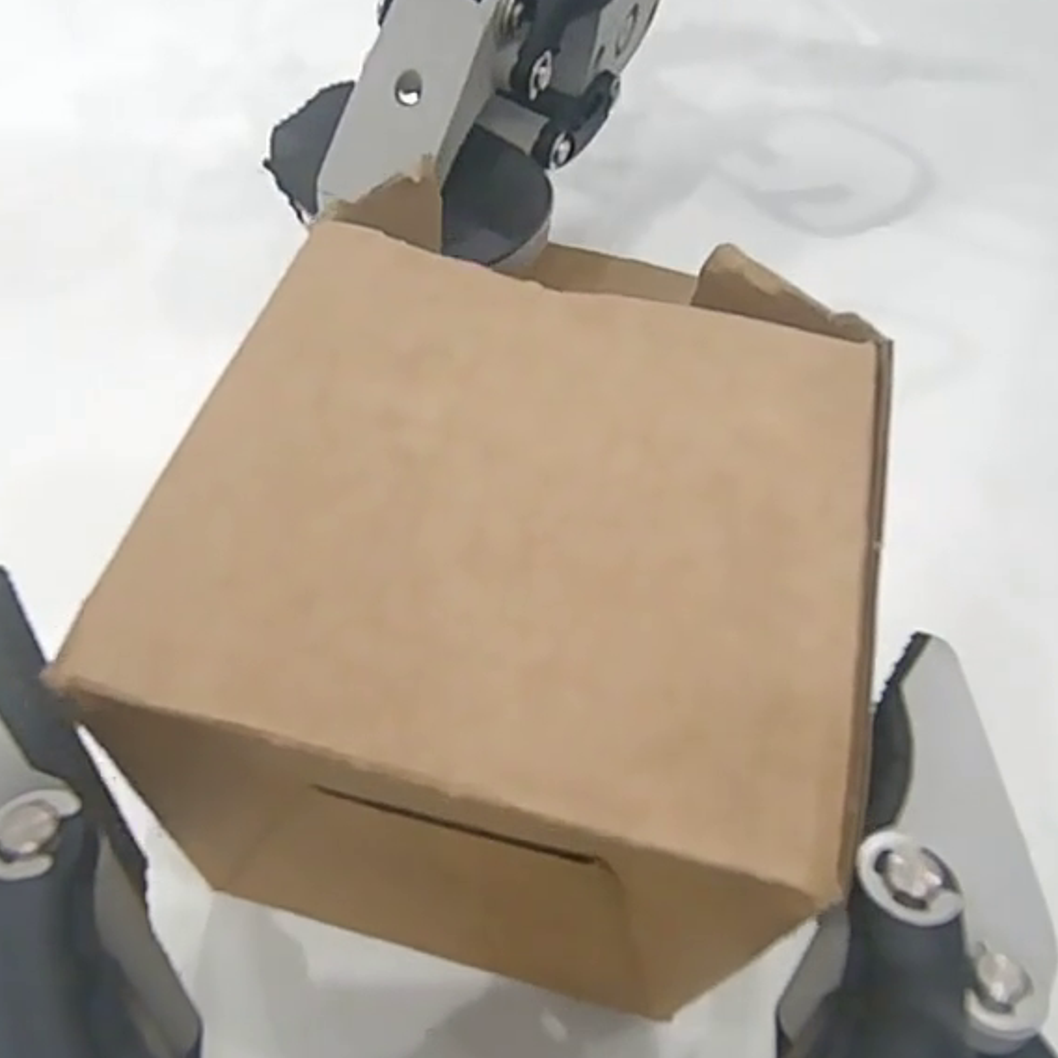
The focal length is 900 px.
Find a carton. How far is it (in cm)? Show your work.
Position in the image: (533, 587)
Edge pixels: (151, 491), (865, 710)
Span in the image = √((865 − 151)² + (710 − 491)²) = 747 px
Real span ≈ 8.0 cm
Depth = focal length × real span ÷ span in the image = 900 × 8.0 ÷ 747 = 9.6 cm
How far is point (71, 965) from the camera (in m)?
0.074
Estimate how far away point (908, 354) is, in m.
0.240
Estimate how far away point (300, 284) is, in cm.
12.1
